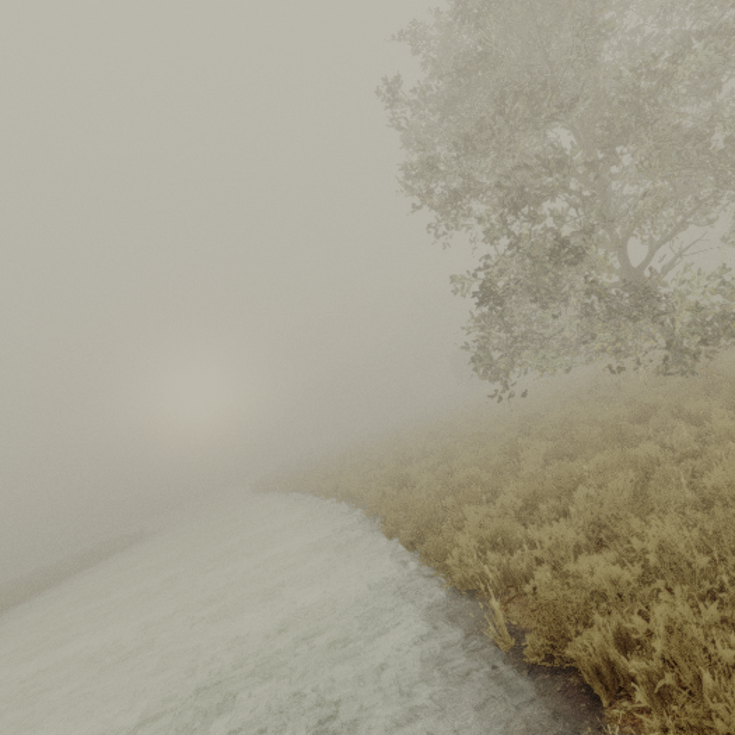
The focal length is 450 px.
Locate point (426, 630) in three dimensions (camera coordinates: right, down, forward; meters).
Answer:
(0.74, 3.29, 5.51)

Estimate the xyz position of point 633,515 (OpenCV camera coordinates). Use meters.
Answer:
(2.90, 1.62, 4.78)

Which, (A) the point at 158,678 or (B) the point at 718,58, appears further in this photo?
(B) the point at 718,58

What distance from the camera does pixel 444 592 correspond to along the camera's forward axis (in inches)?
244

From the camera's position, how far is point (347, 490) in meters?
16.7

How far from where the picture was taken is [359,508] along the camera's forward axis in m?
14.0

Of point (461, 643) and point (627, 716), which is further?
point (461, 643)

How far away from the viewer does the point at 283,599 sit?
9.09m

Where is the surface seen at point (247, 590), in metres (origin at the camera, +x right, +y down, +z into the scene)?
(-2.92, 5.44, 10.89)

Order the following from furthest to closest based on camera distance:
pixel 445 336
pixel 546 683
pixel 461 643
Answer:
pixel 445 336
pixel 461 643
pixel 546 683

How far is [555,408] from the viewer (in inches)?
631

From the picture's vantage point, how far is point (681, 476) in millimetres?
6037

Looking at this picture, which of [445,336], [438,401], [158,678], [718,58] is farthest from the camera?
[445,336]

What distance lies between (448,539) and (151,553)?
23.6 metres

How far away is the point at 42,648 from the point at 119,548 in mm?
21067

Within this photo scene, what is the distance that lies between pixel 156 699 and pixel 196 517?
31599 millimetres

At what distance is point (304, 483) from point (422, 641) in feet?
64.2

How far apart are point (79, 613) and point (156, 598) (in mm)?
4653

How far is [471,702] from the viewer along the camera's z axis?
3956 mm

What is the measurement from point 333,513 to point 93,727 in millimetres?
8978

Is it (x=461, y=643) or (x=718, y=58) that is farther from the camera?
(x=718, y=58)

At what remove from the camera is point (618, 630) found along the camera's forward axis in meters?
3.59
